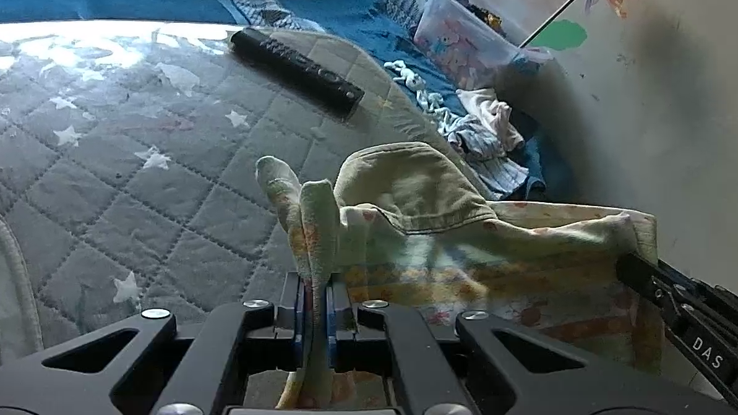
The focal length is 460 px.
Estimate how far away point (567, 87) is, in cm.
139.0
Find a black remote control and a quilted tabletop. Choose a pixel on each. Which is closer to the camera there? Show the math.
Black remote control: pixel (296, 72), depth ≈ 49.8 cm
Quilted tabletop: pixel (77, 134), depth ≈ 32.7 cm
Comparison: 32.7 < 49.8
Answer: quilted tabletop
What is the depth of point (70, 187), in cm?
28.9
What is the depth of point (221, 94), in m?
0.44
